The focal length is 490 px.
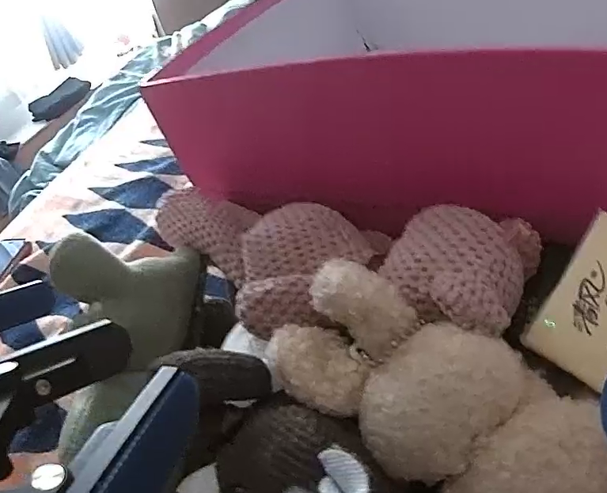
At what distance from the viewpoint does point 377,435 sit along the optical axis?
0.134 m

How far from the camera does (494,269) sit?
0.150 m

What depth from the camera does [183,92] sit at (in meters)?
0.231

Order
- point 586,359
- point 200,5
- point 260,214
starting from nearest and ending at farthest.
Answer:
point 586,359, point 260,214, point 200,5

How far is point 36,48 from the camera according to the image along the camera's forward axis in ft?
6.699

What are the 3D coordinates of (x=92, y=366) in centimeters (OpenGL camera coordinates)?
(-7.2, -4.0, -15.0)

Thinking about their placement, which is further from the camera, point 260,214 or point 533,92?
point 260,214

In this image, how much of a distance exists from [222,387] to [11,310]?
0.477ft

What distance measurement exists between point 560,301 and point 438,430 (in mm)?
60

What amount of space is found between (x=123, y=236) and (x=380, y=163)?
0.225 m

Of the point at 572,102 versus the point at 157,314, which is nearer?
the point at 572,102

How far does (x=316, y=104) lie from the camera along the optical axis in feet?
0.632

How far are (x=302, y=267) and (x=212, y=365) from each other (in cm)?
5.6

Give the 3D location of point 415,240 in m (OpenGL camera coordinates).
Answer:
(0.039, 0.002, -0.166)

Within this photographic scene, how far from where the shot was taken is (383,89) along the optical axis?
170 millimetres

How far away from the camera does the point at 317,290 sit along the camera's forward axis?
0.507 feet

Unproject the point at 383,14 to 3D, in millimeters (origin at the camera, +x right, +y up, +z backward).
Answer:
(64, 204, -391)

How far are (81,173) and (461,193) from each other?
435 millimetres

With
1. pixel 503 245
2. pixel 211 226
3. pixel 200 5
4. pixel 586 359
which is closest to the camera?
pixel 586 359

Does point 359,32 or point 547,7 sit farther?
point 359,32

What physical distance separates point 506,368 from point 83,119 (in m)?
1.148

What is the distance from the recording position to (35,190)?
3.083 ft

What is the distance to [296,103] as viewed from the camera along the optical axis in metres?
0.198
